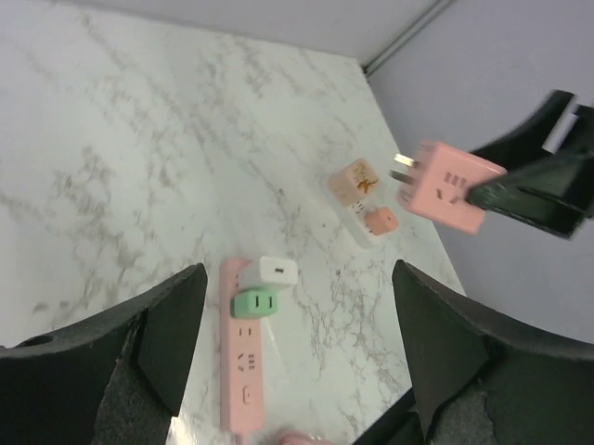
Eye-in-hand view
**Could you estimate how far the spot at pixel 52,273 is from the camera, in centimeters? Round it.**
37

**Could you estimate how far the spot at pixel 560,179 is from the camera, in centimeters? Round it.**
27

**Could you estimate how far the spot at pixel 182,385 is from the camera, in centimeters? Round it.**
12

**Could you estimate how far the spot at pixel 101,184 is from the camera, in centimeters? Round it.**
43

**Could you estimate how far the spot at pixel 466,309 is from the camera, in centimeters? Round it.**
9

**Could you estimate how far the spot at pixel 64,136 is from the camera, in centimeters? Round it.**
42

